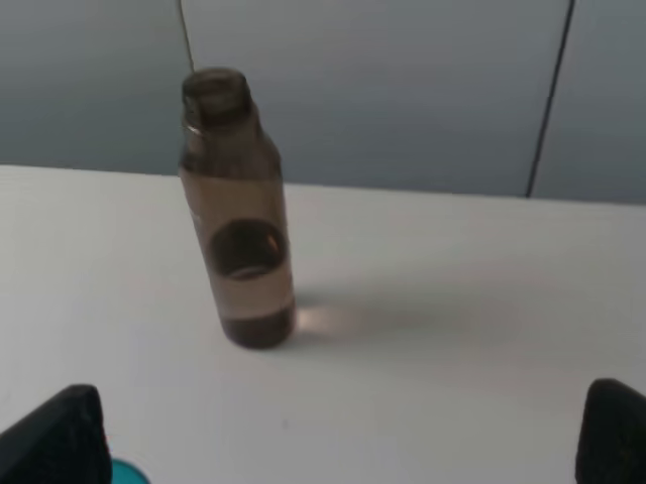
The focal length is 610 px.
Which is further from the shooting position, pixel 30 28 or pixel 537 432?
pixel 30 28

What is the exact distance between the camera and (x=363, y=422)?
0.432m

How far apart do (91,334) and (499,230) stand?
0.355m

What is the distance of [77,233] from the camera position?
54.5 centimetres

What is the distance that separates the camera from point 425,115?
2.233ft

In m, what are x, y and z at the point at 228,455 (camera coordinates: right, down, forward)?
(-0.065, 0.143, 0.416)

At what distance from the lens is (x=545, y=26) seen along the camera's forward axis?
0.593m

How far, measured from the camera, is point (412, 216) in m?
0.565

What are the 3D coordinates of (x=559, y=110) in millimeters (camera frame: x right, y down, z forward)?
(250, -142, 662)

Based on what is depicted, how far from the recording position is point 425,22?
600 millimetres

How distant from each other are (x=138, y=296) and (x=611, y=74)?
503 millimetres

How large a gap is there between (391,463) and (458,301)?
0.148 metres

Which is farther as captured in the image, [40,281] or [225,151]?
[40,281]

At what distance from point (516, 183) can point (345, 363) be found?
0.389 m

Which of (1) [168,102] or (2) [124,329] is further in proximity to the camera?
(1) [168,102]

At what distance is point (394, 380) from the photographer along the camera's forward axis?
17.90 inches

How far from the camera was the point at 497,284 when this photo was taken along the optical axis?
514 millimetres
